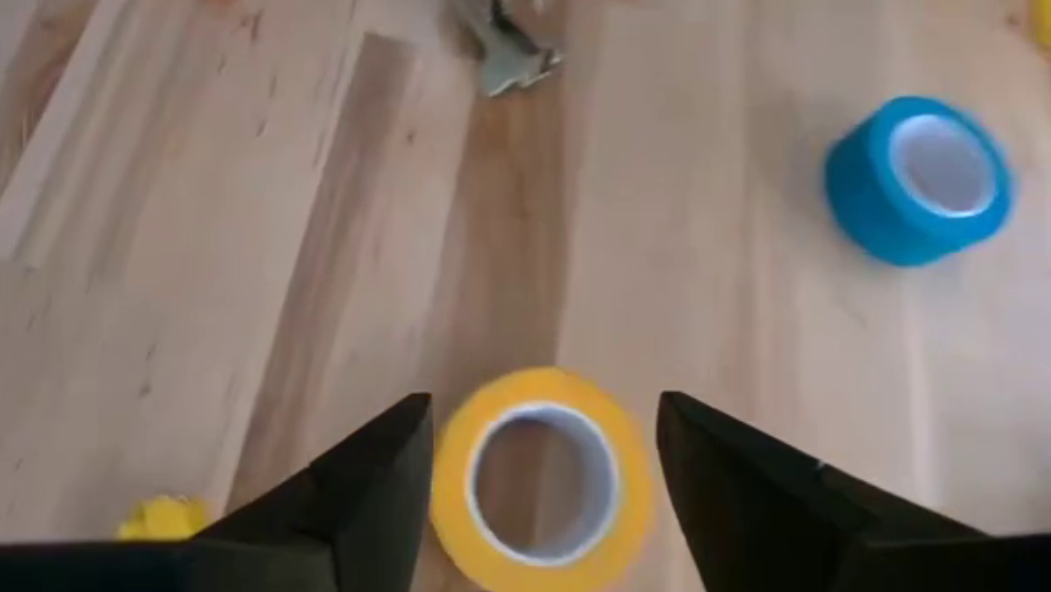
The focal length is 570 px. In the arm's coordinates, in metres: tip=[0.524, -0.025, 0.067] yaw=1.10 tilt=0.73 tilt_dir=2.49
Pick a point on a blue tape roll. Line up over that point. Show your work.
Blue tape roll: pixel (916, 169)
Where the gripper would land: (498, 455)
Offset right in the image ≈ 0.151 m
Offset up in the image ≈ 0.103 m
Image right, in the arm's axes = (cos(yaw), sin(yaw)) = (cos(1.10), sin(1.10)) = (0.454, 0.891)
Image up, in the arm's axes = (-sin(yaw), cos(yaw)) = (-0.891, 0.454)
Move = offset right × image right + offset up × image up = 0.151 × (0.454, 0.891) + 0.103 × (-0.891, 0.454) = (-0.023, 0.181) m
Goal = tip + move = (0.524, -0.025) + (-0.023, 0.181) = (0.501, 0.156) m
Distance to move = √((-0.023)² + 0.181²) = 0.182 m
Lined up before moving (within 0.02 m)? 0.182 ≥ 0.02, so no
